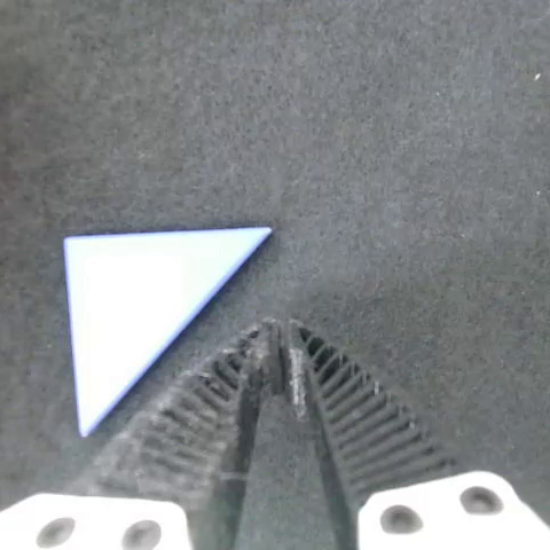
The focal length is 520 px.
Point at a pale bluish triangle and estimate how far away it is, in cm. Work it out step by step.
Location: (139, 287)
Edges: (71, 237), (177, 333)
Span in the image = √((177 - 71)² + (333 - 237)²) = 143 px
Real span ≈ 3.5 cm
Distance = focal length · real span / span in the image = 520 · 3.5 / 143 = 12.7 cm
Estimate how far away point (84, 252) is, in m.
0.127
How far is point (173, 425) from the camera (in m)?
0.093
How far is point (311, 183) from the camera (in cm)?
13.9
